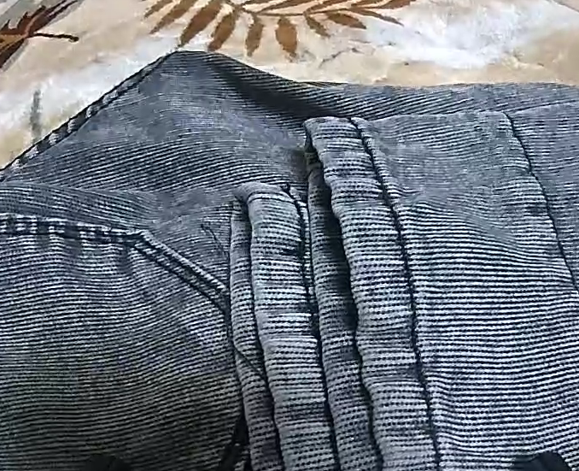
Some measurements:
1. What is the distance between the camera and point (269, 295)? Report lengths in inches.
around 4.9 in
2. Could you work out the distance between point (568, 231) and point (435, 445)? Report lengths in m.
around 0.072 m
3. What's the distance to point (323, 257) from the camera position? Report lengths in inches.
around 5.1 in
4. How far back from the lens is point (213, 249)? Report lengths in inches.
around 5.6 in
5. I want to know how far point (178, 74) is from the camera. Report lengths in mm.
around 186 mm
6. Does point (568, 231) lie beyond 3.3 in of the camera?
yes
